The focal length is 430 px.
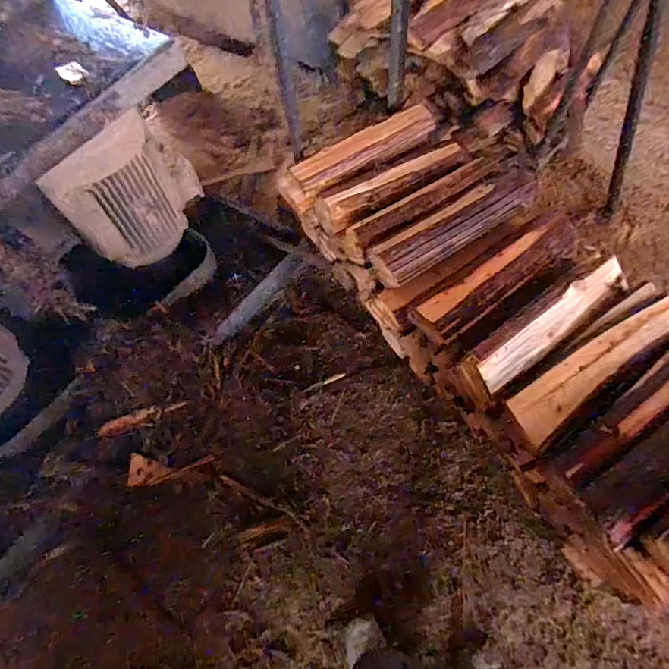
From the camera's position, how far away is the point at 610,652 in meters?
1.127

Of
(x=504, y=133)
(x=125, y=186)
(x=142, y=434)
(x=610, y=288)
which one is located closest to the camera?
(x=610, y=288)

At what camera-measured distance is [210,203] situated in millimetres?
1897

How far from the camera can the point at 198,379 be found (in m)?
1.460

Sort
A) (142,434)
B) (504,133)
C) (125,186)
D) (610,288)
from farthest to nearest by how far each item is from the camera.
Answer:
(504,133)
(142,434)
(125,186)
(610,288)

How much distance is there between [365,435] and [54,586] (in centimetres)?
103.6

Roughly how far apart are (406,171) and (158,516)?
136.7cm

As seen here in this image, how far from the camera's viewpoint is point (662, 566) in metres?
0.778

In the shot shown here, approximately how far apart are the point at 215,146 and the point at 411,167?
1.164 m

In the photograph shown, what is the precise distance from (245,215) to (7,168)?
107.7 centimetres

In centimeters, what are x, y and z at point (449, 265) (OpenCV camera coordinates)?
(31.7, -19.0, 118.4)

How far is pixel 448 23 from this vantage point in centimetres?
158.0

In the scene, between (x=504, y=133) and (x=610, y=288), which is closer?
(x=610, y=288)

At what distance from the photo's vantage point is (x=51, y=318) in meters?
1.289

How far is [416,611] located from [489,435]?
55.5cm

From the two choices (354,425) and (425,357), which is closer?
(425,357)

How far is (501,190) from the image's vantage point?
1268 mm

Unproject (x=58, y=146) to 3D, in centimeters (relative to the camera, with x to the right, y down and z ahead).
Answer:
(-56.9, -38.8, 88.3)

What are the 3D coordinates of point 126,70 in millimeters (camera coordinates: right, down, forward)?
(-471, -597, 971)

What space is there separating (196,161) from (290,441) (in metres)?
1.418

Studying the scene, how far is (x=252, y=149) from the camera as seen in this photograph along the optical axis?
7.046 ft

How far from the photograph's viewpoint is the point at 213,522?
135.6 cm

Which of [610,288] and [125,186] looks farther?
[125,186]
